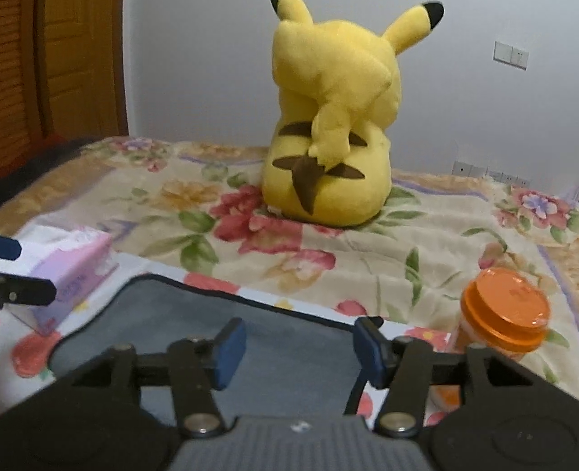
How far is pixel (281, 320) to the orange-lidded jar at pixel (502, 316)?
227 millimetres.
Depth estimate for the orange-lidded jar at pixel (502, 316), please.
194 millimetres.
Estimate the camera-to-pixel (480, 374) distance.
67 millimetres.
